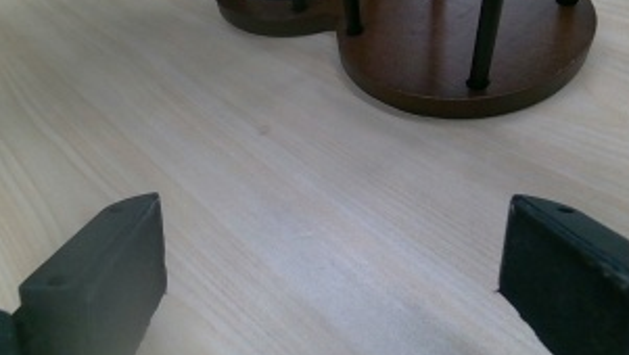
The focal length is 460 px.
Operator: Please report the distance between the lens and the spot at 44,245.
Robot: Somewhere near 177 mm.
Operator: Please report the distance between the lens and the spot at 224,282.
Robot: Somewhere near 154 mm.
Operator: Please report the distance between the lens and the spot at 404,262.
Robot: Somewhere near 149 mm.
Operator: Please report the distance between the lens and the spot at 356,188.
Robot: Somewhere near 170 mm.
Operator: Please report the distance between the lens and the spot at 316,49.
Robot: Somewhere near 228 mm.
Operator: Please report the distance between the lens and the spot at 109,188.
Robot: Somewhere near 191 mm.
